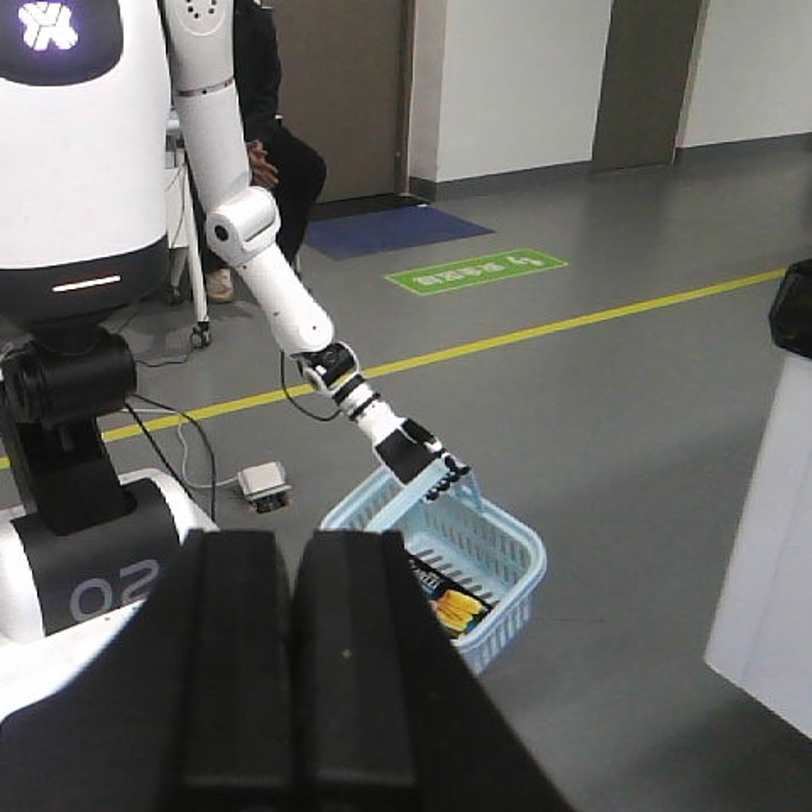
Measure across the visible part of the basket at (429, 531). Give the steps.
Actual span ≈ 31.1 cm
Edges: (371, 475), (526, 623)
Apparent span = √((526 - 371)² + (623 - 475)²) = 214 px
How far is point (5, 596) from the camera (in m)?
1.125
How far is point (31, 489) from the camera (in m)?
1.230
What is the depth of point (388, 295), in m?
3.417
